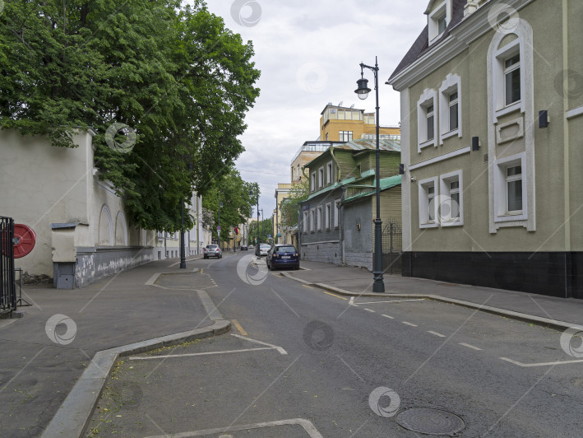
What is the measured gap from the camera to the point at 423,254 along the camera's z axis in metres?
19.2

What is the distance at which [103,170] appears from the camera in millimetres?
18783

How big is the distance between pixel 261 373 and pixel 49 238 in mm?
13839

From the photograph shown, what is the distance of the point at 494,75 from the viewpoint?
1499 cm

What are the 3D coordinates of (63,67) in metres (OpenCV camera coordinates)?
(-8.09, -5.36, 16.97)

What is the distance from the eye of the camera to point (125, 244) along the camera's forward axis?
24.8 metres

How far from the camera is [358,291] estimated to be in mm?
15746

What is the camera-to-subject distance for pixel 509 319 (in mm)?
10219

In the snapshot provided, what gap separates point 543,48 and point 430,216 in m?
7.73

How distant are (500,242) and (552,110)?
422cm

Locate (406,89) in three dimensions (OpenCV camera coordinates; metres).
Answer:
(5.08, -5.71, 20.81)

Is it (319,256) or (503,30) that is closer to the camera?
(503,30)

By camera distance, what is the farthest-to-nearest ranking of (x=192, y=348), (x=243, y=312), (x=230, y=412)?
(x=243, y=312)
(x=192, y=348)
(x=230, y=412)

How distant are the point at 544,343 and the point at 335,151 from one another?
2677cm

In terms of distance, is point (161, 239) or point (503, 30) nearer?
point (503, 30)

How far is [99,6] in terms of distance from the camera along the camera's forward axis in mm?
18014

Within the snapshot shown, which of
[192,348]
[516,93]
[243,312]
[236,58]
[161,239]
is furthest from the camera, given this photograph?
[161,239]

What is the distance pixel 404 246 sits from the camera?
20702 millimetres

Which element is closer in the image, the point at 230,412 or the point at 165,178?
the point at 230,412

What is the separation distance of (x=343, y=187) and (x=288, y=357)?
2341 cm

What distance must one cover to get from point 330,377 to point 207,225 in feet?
219

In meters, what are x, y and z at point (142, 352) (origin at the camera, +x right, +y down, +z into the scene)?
(-2.30, 2.06, 7.36)

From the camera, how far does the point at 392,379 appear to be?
567 cm
